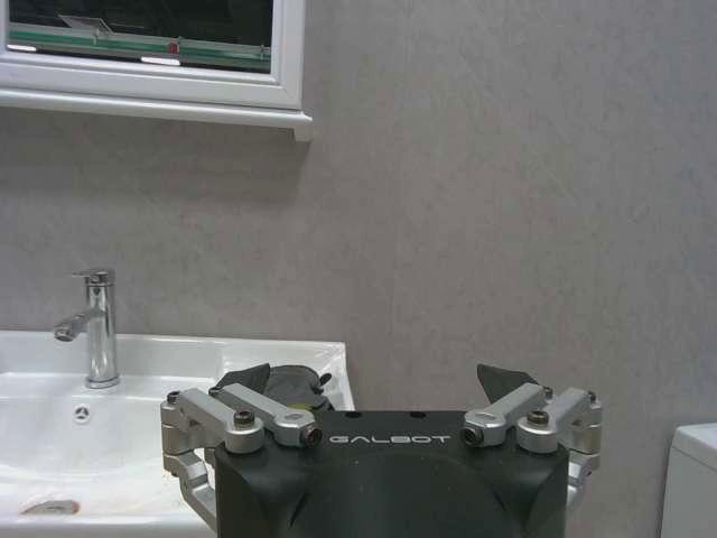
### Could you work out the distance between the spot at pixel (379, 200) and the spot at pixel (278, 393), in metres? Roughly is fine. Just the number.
0.40

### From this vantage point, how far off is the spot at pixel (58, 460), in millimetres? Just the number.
647

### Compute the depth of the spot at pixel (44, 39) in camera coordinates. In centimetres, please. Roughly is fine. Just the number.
67

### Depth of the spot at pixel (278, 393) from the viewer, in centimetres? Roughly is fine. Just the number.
62

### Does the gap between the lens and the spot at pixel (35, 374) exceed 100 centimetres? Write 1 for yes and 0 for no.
0

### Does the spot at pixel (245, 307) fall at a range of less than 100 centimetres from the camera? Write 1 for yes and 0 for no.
1

